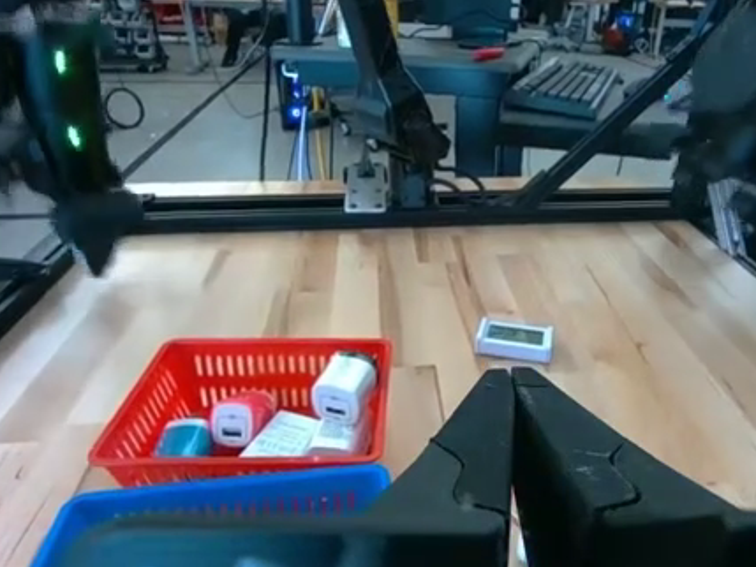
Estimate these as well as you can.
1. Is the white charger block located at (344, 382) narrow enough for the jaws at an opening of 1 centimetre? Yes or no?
No
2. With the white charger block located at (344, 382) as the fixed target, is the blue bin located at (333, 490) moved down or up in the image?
Up
